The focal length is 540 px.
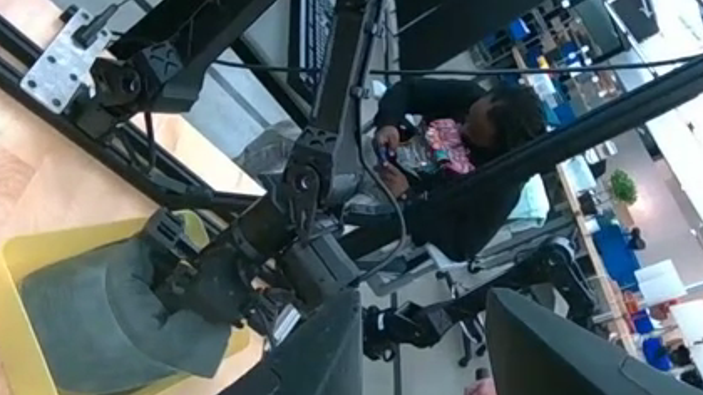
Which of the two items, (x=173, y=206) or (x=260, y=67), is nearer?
(x=173, y=206)

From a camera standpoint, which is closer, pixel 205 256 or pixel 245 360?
pixel 205 256

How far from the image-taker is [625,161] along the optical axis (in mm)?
4988

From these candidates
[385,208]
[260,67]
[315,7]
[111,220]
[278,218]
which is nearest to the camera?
[278,218]

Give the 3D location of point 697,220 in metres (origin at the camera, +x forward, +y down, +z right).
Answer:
(4.611, 0.198, 3.020)

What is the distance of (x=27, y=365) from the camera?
46.3 cm

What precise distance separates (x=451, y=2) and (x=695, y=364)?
3.270 m

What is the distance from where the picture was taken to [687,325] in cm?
342.3

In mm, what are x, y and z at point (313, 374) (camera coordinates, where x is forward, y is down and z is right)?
(69, 23, -5)

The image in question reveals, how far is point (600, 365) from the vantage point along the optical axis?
69 millimetres

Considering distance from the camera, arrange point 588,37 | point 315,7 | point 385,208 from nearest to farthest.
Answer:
point 385,208 → point 315,7 → point 588,37

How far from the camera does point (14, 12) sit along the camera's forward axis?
2.177 feet

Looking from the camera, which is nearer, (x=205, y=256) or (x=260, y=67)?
(x=205, y=256)

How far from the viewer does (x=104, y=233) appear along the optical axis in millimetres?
587

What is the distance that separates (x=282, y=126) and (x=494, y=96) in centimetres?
69.5

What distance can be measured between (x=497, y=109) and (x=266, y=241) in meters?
1.201

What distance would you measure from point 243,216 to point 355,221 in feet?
0.749

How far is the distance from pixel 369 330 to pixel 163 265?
0.514 meters

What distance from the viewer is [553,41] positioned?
5.001 metres

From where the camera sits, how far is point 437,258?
178.7 cm

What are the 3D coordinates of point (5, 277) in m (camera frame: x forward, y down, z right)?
(0.464, 0.068, -0.294)

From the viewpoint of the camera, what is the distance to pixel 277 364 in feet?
0.241

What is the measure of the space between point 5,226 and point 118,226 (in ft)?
0.340
